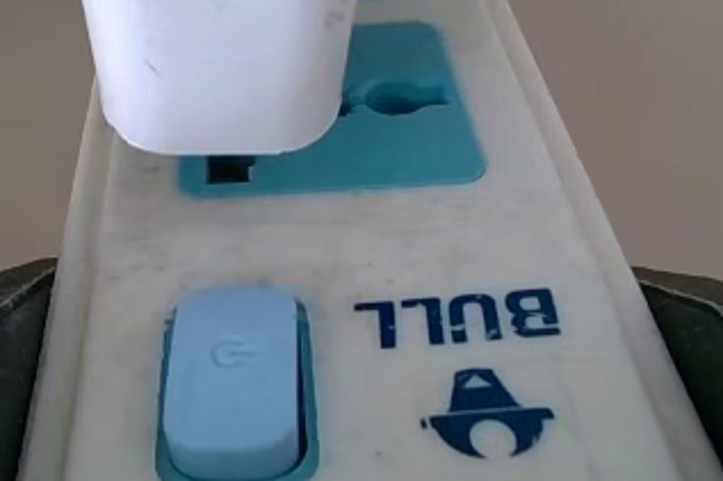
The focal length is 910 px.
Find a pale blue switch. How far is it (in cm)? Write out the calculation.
Location: (231, 386)
Edge pixels: (165, 384), (299, 384)
Size in the image = 299 − 165 = 134 px
Real size ≈ 1.1 cm
Depth = focal length × real size ÷ size in the image = 910 × 1.1 ÷ 134 = 7.5 cm
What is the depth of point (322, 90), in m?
0.089
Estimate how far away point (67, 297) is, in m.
0.087
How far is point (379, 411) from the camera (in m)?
0.076
